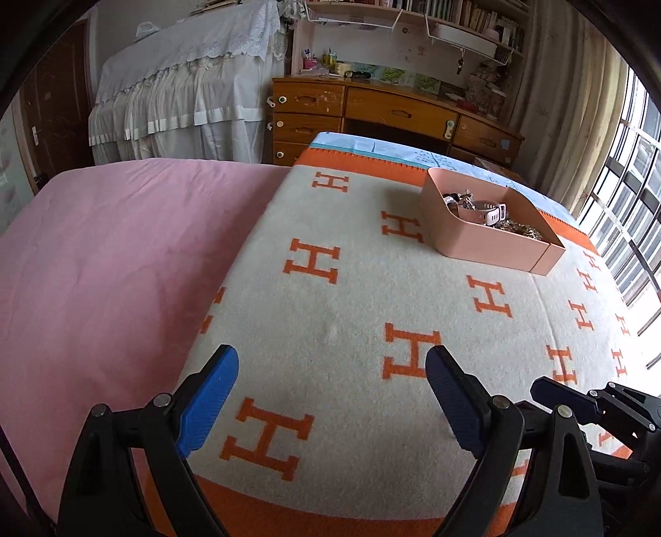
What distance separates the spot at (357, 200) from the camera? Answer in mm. 293 mm
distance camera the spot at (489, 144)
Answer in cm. 85.3 cm
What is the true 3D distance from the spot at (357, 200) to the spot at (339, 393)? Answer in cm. 22.1 cm
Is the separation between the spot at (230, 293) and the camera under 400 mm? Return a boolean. True
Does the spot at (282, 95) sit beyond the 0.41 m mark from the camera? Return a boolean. True
